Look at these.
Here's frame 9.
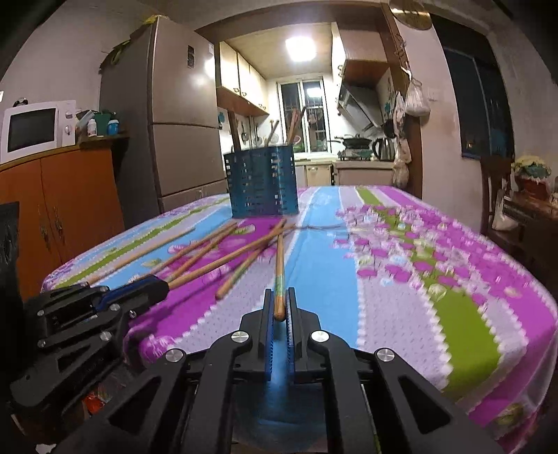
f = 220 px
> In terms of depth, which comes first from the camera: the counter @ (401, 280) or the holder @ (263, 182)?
the counter
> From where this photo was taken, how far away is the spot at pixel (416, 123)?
103.3 centimeters
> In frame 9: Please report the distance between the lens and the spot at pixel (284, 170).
39.6 centimeters
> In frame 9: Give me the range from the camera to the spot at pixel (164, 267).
24.9 centimeters
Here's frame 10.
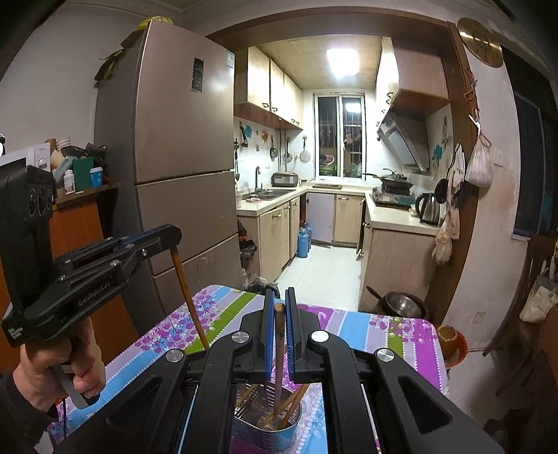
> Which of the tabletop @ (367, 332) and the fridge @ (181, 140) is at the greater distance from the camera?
the fridge
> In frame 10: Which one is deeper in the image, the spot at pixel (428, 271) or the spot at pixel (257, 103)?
the spot at pixel (257, 103)
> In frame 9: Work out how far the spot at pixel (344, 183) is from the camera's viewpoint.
156.1 centimeters
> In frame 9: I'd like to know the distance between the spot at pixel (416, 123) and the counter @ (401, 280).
140.8 centimeters
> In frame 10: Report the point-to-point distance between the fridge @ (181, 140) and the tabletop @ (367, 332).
91.7 centimeters
